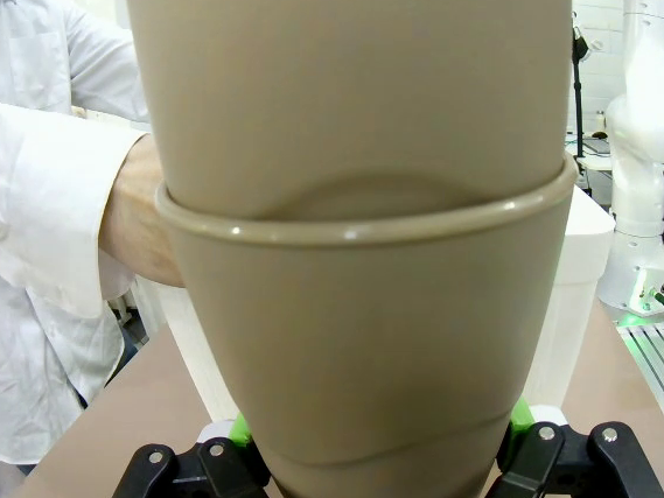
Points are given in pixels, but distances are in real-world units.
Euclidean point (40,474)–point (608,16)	3.827 metres
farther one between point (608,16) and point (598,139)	point (608,16)
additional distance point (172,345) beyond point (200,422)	0.143 metres
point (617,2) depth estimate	2.378 metres
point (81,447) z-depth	0.347 metres
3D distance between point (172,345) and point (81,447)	0.198 metres
